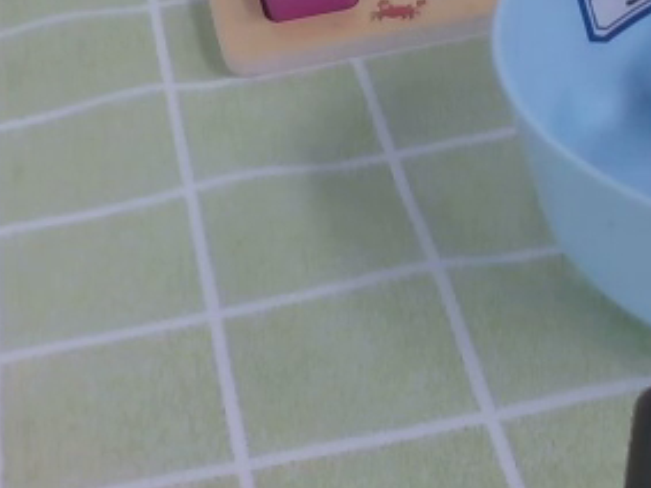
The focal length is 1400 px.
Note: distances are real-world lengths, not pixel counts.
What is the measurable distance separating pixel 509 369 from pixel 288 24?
14.1 cm

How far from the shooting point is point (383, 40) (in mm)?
399

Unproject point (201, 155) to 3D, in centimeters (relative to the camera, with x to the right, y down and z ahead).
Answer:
(-3.4, -2.4, 37.8)

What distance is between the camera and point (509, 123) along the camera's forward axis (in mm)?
373

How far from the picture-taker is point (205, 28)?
1.378 ft

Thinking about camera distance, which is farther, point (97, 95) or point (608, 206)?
point (97, 95)

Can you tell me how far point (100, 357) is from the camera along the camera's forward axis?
1.078ft

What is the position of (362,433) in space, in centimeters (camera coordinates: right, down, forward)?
(0.8, 4.1, 30.4)

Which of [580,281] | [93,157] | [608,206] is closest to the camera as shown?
[608,206]

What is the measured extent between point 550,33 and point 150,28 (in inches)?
5.31

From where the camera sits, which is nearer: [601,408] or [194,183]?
[601,408]

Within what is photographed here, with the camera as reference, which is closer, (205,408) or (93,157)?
(205,408)

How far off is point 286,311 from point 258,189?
4.5 centimetres

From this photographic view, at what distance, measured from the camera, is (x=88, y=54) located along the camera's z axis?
41.8cm

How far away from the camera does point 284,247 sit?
1.143ft

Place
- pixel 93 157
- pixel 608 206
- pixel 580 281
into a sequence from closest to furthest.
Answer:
pixel 608 206 < pixel 580 281 < pixel 93 157

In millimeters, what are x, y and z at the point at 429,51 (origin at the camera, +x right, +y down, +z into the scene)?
(29, -55, 398)

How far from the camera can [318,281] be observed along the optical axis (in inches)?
13.32

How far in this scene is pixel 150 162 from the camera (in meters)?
0.378

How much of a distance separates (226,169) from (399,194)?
0.158 feet

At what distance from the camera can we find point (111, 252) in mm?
355
